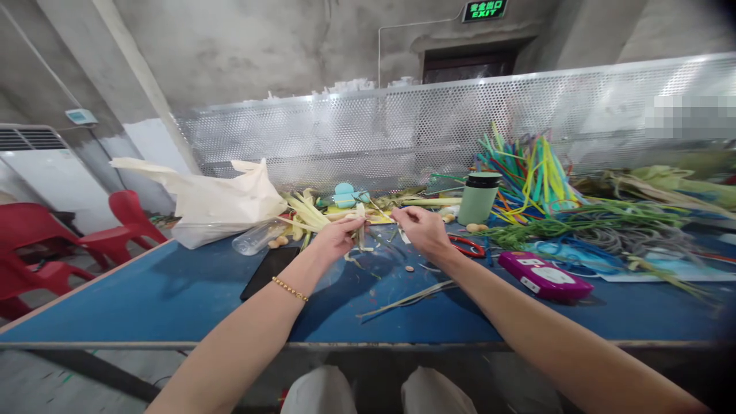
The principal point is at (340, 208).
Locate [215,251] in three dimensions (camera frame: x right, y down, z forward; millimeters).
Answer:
(-343, 159, 493)

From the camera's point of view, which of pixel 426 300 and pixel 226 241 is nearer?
pixel 426 300

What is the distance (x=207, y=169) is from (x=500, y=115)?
3.608 ft

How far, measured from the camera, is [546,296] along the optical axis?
0.860 feet

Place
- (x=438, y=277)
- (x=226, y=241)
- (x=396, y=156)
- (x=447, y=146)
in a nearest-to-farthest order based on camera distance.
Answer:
1. (x=438, y=277)
2. (x=226, y=241)
3. (x=447, y=146)
4. (x=396, y=156)

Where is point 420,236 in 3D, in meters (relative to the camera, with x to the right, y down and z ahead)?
(0.119, 0.056, 0.265)

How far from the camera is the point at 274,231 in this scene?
1.801ft

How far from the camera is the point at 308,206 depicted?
52.2cm

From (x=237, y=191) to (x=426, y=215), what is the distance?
0.358 meters

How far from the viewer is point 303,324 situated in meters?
0.252

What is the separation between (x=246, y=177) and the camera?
0.353 metres

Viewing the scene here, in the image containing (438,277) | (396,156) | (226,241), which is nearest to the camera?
(438,277)

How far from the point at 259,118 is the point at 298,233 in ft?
1.801

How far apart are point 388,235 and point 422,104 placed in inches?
25.21

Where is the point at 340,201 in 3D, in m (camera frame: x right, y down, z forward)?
(0.002, -0.033, 0.693)

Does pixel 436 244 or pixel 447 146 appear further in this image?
pixel 447 146

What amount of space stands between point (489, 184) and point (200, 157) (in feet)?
3.166

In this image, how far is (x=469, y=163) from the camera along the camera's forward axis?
0.674m

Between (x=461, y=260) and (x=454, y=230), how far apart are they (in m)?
0.278

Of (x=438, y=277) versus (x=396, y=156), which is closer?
(x=438, y=277)

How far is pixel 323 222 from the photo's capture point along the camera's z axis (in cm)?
49.3

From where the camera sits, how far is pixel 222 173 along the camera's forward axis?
2.390 feet

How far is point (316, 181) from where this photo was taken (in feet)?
2.910
